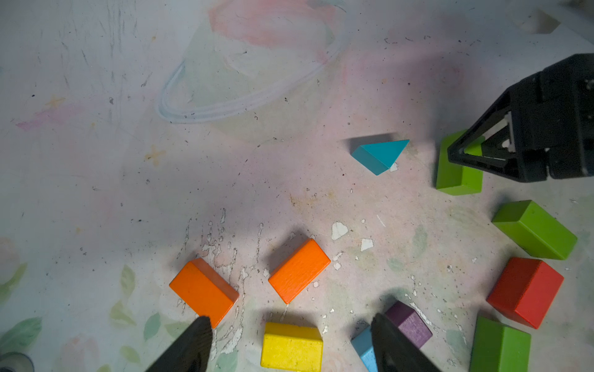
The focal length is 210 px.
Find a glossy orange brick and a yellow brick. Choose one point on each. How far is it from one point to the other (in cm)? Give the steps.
Glossy orange brick: pixel (308, 261), depth ≈ 20.6 cm
Yellow brick: pixel (294, 345), depth ≈ 19.7 cm
Gap in the image plane ≈ 7.3 cm
Depth gap = 20.6 - 19.7 = 0.9 cm
Straight-line distance = √(gap in the image plane² + depth gap²) = √(7.3² + 0.9²) = 7.4 cm
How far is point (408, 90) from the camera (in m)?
0.26
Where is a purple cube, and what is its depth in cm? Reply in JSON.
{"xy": [403, 315], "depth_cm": 20.9}
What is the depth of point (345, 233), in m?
0.24
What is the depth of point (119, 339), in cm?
21.8
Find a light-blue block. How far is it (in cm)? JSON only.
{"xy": [376, 155], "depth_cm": 22.1}
